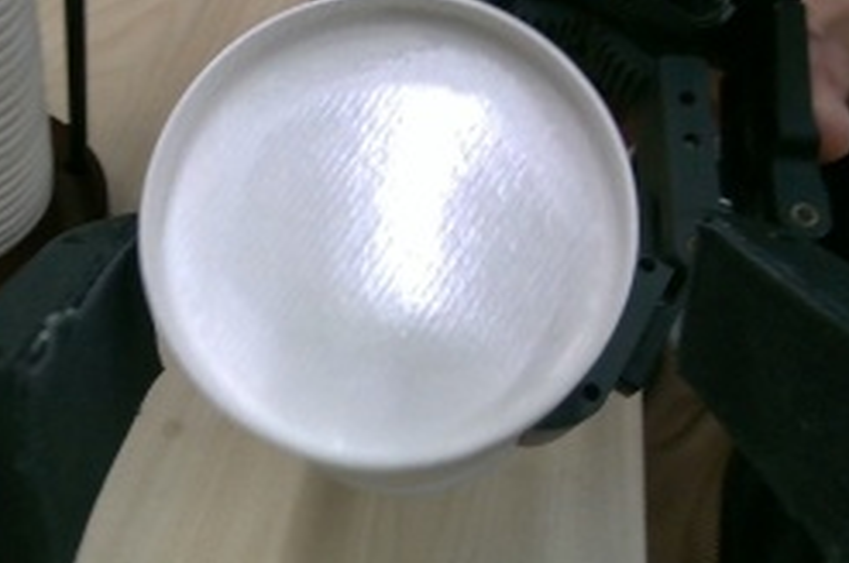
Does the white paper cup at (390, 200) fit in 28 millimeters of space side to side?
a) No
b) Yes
a)

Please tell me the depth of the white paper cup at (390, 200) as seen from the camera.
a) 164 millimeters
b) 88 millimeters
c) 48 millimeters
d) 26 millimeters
b)

